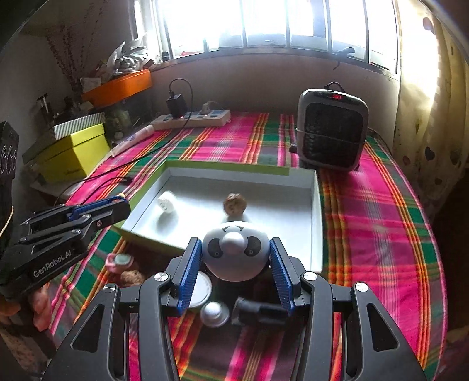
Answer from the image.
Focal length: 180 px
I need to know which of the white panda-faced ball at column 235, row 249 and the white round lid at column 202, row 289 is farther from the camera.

white round lid

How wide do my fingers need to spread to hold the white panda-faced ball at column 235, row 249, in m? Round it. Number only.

0.04

